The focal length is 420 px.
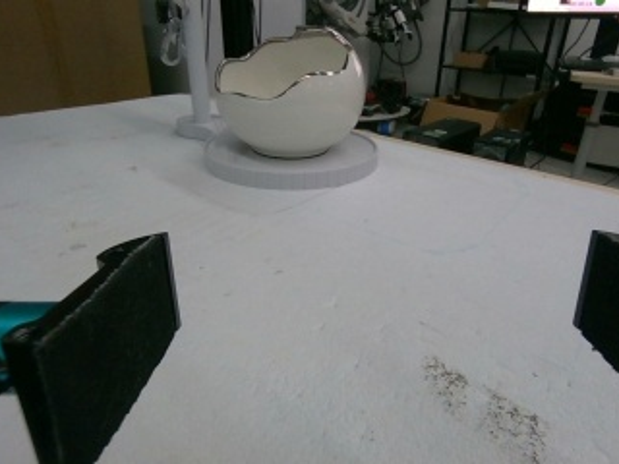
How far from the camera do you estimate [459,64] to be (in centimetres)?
294.6

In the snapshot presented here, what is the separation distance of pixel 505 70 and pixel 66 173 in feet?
9.605

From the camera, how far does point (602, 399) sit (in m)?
0.160

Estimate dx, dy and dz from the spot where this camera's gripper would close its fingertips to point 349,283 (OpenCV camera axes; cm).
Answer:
(0.8, 2.2, 11.9)

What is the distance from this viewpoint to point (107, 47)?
1798 mm

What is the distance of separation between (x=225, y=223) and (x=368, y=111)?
2.932 meters

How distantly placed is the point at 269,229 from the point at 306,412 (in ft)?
0.490

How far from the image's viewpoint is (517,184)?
0.360 metres

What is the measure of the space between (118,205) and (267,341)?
0.190m

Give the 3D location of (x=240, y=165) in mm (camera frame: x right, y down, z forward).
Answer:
(-57, -56, 358)

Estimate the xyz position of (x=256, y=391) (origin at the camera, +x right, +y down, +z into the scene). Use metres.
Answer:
(-0.021, 0.063, 0.166)

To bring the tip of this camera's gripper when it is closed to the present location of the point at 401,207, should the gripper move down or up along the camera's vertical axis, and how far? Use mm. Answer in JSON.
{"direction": "up", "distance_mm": 25}

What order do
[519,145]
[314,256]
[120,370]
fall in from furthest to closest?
[519,145]
[314,256]
[120,370]

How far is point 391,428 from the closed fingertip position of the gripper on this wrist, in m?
0.077

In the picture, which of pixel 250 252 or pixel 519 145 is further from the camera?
pixel 519 145

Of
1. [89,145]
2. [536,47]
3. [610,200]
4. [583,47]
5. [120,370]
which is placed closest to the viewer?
[120,370]

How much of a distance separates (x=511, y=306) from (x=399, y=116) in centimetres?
309.8

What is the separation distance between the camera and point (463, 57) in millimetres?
2919

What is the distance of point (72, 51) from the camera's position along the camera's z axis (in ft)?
5.608

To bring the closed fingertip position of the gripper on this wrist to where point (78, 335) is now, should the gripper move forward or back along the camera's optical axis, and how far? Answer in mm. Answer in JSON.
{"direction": "back", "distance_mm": 53}

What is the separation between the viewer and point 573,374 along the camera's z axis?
0.171 m

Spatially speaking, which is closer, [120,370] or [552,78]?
[120,370]

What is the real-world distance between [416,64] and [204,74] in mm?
3264

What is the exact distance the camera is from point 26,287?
0.228 metres

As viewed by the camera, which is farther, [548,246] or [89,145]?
[89,145]

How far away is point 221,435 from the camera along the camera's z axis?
0.149 meters

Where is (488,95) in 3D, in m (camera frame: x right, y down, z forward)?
(1.322, -1.006, 3.027)
